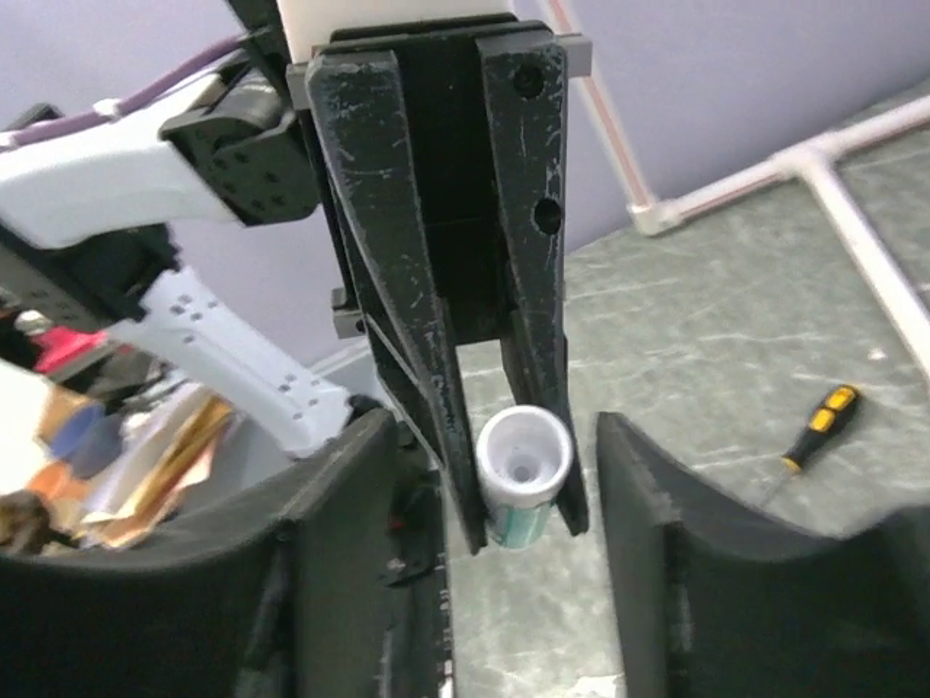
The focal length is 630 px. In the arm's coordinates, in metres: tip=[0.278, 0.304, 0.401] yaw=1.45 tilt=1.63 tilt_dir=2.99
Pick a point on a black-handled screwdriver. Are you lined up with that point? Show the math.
Black-handled screwdriver: pixel (834, 413)
Going straight down, the gripper lands at: (517, 447)
Error right in the picture ≈ 0.109 m
Error up in the picture ≈ 0.221 m
Picture right, in the arm's axes = (cos(yaw), sin(yaw)) = (cos(1.45), sin(1.45)) = (0.121, 0.993)
Picture up, in the arm's axes = (-sin(yaw), cos(yaw)) = (-0.993, 0.121)
Move = error right * picture right + error up * picture up = 0.109 * (0.121, 0.993) + 0.221 * (-0.993, 0.121) = (-0.206, 0.135) m
Target = tip + move = (0.278, 0.304) + (-0.206, 0.135) = (0.072, 0.439) m
Length of the move = sqrt((-0.206)^2 + 0.135^2) = 0.246 m
Lined up (within 0.02 m)? 0.246 >= 0.02, so no
